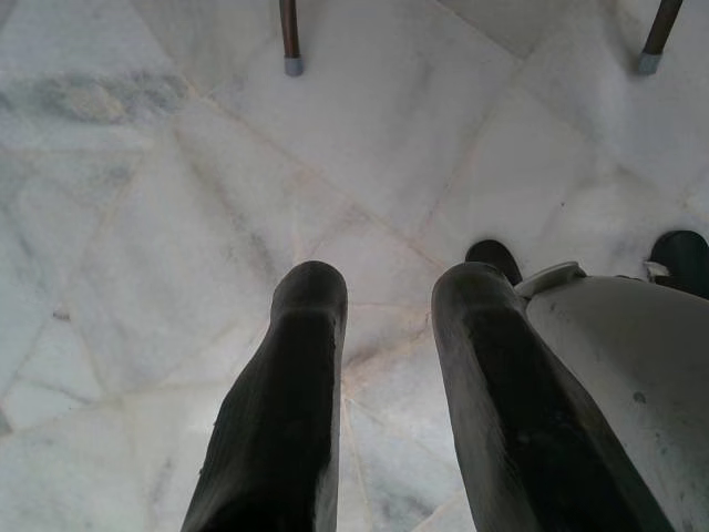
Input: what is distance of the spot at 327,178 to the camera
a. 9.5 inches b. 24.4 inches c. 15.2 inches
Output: b
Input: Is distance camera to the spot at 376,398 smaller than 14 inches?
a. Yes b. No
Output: b
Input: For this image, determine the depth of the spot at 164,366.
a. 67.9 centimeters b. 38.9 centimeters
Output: a
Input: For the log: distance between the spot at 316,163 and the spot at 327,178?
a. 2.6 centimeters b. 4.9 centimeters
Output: a
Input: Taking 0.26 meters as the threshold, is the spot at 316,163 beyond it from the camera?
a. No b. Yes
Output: b
